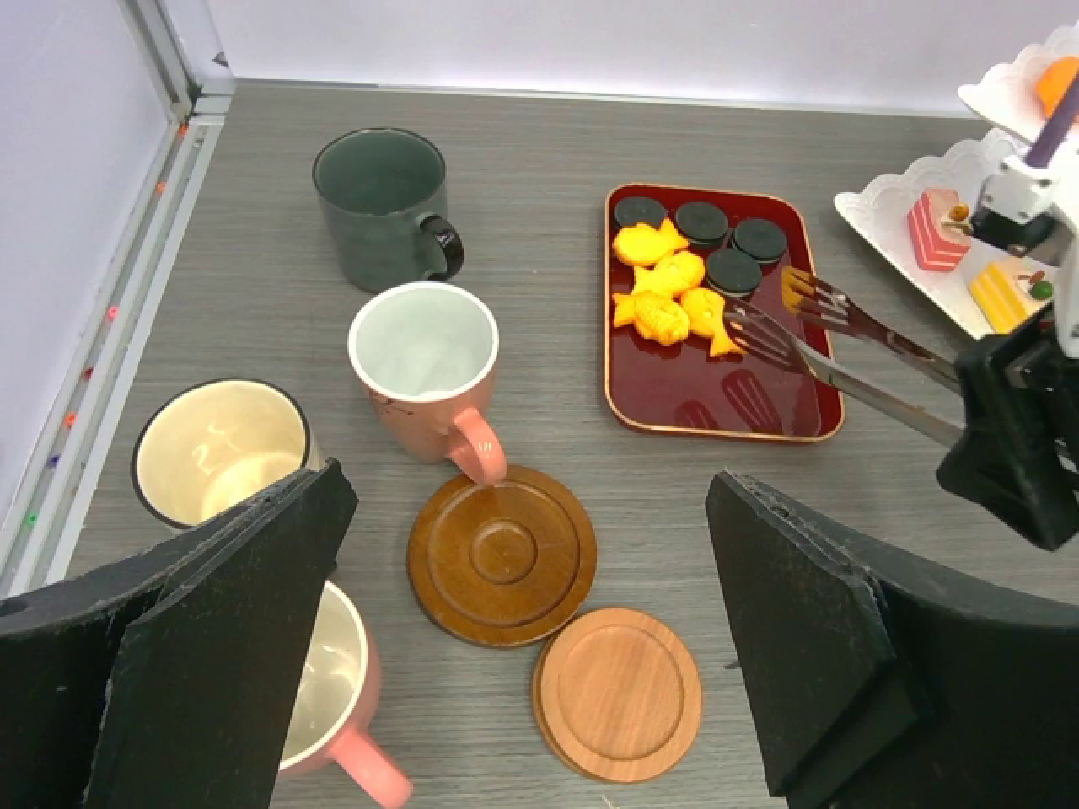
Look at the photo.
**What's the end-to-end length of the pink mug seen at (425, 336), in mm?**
Probably 109 mm.

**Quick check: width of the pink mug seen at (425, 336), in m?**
Around 0.067 m across.

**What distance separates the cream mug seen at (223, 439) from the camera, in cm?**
About 37.8 cm from the camera.

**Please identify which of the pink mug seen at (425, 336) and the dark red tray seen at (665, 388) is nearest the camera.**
The pink mug sits closer.

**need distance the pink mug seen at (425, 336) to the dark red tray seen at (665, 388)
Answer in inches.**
It comes to 6.9 in.

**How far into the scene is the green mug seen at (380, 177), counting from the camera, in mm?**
491 mm.

